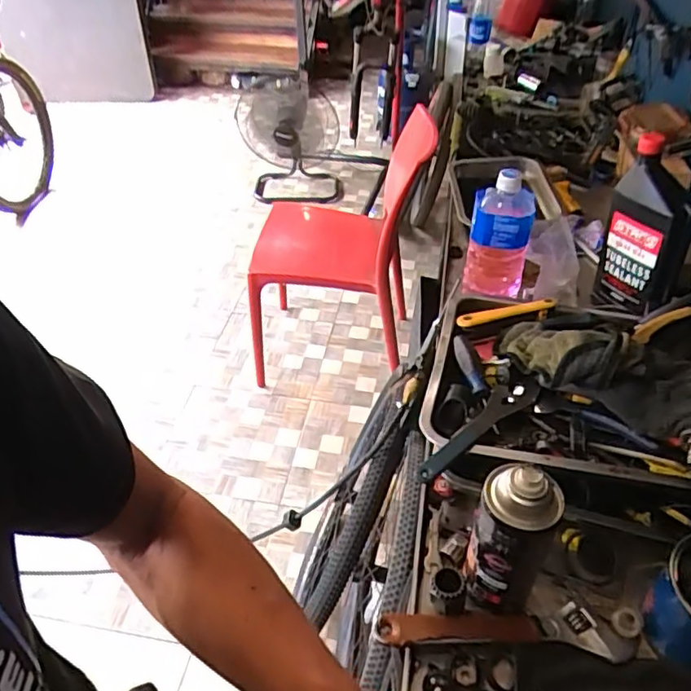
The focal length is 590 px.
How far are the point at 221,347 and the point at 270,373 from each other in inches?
9.39

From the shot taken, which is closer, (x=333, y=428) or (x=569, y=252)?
(x=569, y=252)

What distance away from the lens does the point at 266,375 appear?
201.5cm

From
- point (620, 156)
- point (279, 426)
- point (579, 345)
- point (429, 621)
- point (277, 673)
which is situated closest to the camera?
point (277, 673)

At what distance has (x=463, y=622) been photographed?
21.01 inches

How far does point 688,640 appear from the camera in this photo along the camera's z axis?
0.53 metres

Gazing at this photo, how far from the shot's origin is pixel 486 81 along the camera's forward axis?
1.57 m

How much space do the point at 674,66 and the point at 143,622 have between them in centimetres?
171.4

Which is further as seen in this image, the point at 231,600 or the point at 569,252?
the point at 569,252

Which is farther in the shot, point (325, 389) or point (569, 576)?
point (325, 389)

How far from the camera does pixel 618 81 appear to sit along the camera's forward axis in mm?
1357

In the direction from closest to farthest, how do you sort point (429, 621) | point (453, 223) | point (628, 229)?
point (429, 621) → point (628, 229) → point (453, 223)

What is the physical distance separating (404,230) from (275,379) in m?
1.02

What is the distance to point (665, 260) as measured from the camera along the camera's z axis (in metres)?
0.79

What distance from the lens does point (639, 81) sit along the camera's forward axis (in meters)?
1.33

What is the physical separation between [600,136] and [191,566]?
1182mm

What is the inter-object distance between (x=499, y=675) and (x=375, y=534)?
2.188ft

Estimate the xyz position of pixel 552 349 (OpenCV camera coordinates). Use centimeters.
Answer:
(22.4, 0.4, 64.2)

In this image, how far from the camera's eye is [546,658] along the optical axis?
1.748ft

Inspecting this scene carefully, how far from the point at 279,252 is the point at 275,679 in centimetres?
146.0

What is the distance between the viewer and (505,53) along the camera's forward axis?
5.337 ft

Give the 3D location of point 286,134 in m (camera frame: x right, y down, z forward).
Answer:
(-0.276, -0.984, 2.765)

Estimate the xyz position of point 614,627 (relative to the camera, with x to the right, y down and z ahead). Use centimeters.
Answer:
(24.7, 25.8, 54.2)
